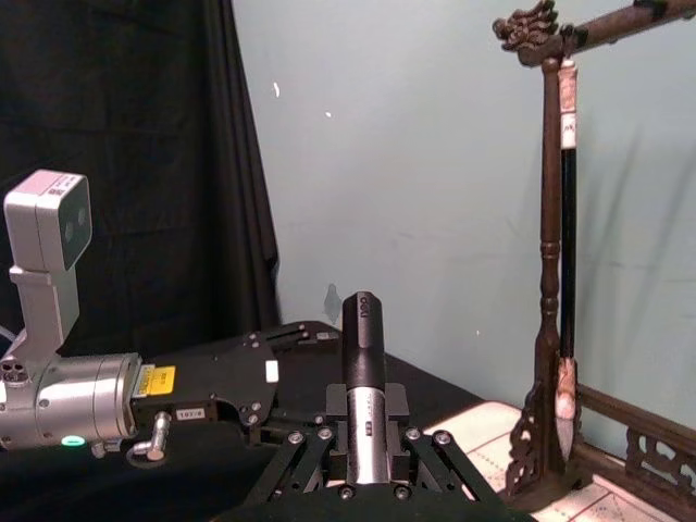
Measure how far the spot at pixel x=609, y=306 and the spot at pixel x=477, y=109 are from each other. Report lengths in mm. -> 231 millimeters.
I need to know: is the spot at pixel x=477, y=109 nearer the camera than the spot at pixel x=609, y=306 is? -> No.
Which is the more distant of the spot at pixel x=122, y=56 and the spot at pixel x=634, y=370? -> The spot at pixel x=122, y=56.
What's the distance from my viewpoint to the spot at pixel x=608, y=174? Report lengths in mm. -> 347 millimeters.
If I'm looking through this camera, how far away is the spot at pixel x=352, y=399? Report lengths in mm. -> 156 millimeters.
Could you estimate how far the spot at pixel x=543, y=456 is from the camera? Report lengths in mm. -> 316 millimeters.
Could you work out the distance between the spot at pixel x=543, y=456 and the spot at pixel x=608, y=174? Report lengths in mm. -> 228 millimeters.
